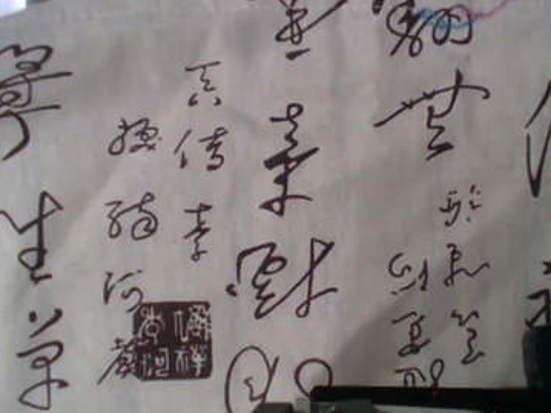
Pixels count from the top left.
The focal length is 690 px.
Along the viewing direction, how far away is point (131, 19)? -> about 26.5 cm
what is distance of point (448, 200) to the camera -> about 26.4 cm
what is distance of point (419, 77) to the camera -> about 26.7 cm
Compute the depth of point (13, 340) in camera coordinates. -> about 27.3 cm
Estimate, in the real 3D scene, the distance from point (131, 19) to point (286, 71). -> about 6.0 cm
